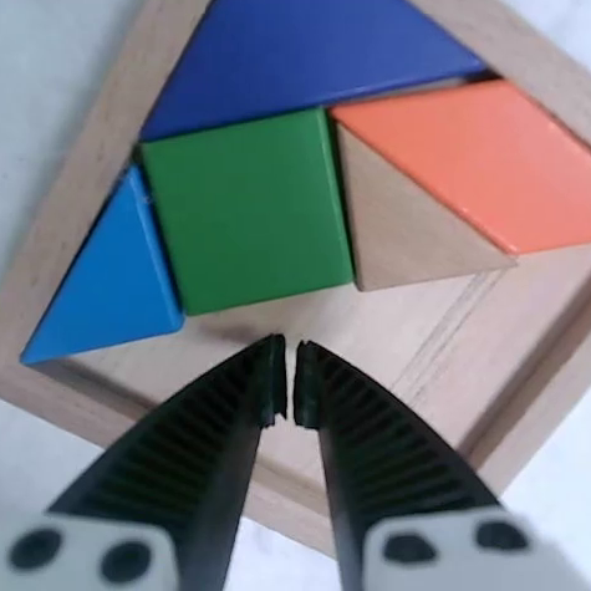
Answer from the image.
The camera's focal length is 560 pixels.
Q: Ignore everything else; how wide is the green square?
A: 3.7 centimetres.
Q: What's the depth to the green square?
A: 11.4 centimetres.
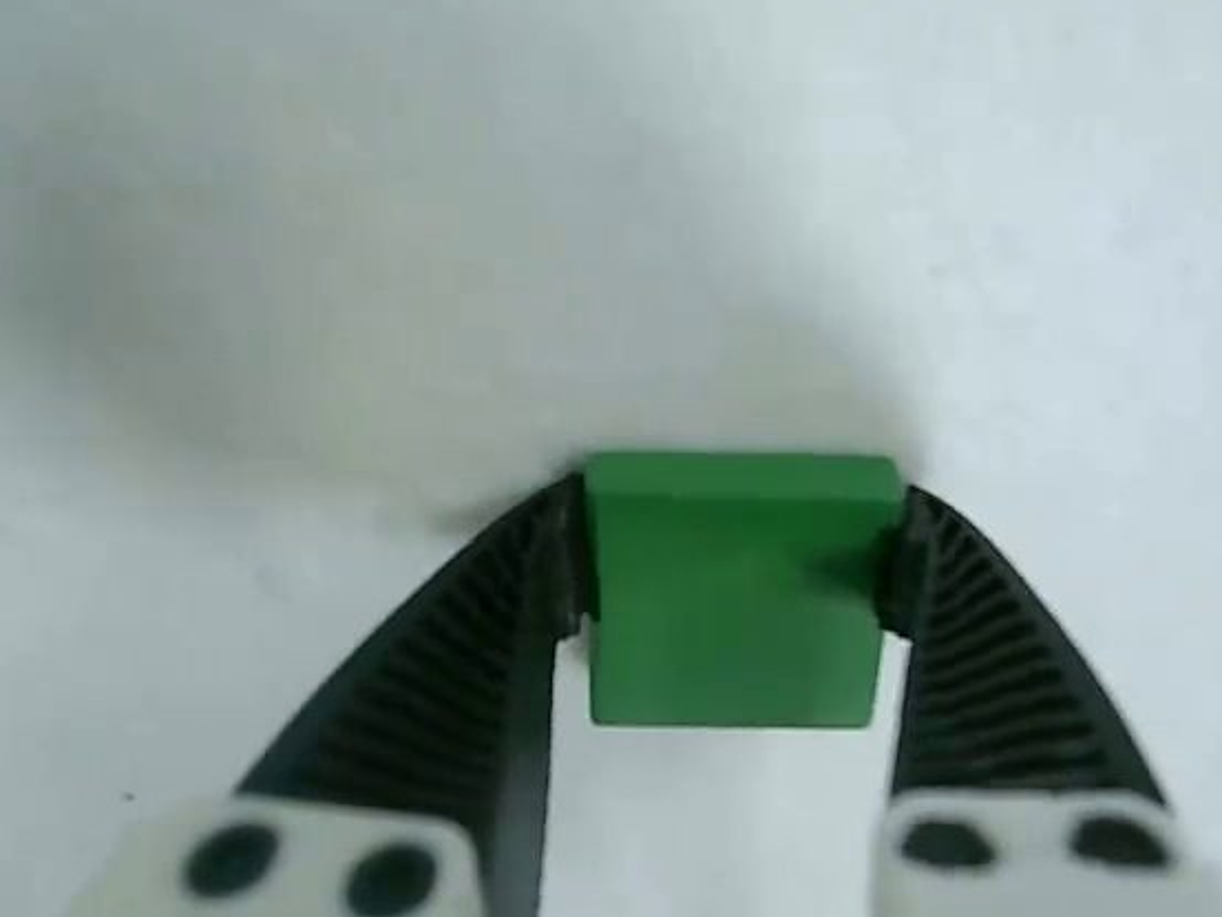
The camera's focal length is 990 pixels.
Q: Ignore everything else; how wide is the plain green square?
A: 3.7 centimetres.
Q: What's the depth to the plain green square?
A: 13.1 centimetres.
